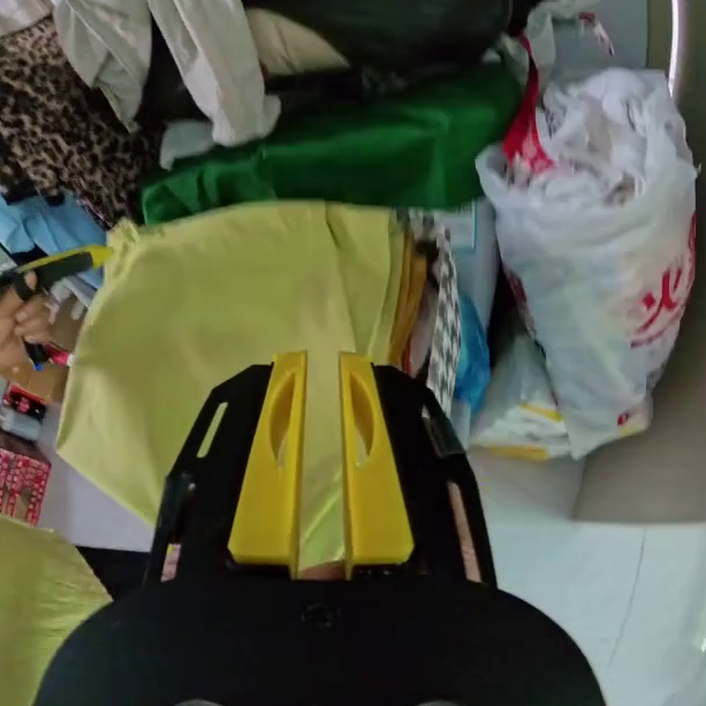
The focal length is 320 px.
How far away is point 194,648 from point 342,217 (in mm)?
335

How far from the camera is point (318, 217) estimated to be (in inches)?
12.50

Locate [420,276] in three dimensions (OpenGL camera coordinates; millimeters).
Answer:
(69, 76, -317)

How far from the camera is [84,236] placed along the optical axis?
2.513 ft

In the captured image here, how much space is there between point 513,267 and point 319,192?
298mm

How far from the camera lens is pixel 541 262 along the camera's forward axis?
353 millimetres

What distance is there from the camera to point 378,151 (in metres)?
0.368

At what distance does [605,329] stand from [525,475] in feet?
2.892

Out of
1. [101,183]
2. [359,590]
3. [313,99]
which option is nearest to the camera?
[359,590]

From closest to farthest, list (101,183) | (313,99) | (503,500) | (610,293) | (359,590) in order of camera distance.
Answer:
(359,590), (610,293), (313,99), (101,183), (503,500)

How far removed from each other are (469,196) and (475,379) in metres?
0.300

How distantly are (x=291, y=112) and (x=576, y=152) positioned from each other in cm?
38.0

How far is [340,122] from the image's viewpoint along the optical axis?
1.210 ft

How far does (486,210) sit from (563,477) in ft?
3.435

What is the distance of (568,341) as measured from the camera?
0.427 meters

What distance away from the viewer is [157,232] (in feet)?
1.220

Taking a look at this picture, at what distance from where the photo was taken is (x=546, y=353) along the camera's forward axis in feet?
1.632

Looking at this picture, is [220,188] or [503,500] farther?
[503,500]

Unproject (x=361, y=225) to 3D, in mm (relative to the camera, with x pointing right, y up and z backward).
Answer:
(9, 127, -308)

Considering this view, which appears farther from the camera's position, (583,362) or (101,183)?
(101,183)

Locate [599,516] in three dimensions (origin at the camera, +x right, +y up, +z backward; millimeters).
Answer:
(791, -495, -768)

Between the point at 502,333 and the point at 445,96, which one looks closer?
the point at 445,96

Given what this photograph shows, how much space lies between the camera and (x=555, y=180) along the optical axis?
0.259 m
